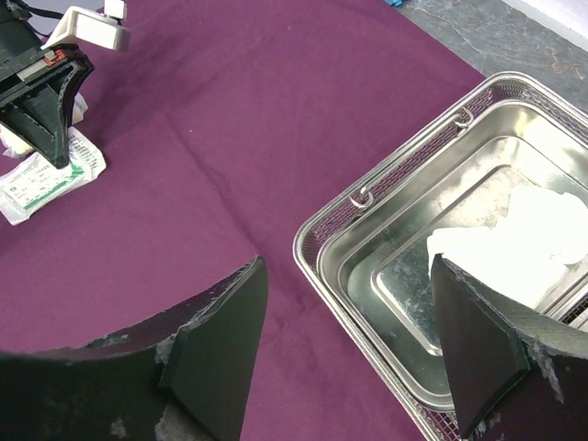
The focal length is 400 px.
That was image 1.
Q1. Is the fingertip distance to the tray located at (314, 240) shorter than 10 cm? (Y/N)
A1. N.

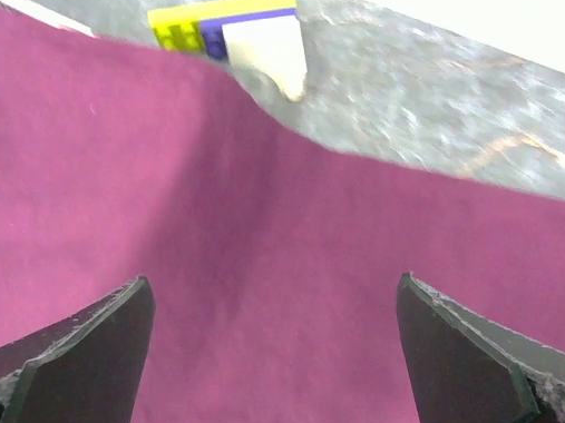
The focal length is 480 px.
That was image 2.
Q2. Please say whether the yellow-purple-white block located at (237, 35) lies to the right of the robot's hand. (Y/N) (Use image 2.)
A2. N.

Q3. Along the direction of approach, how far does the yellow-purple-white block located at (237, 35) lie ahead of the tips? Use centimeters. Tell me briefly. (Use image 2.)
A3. The yellow-purple-white block located at (237, 35) is 21.4 cm ahead.

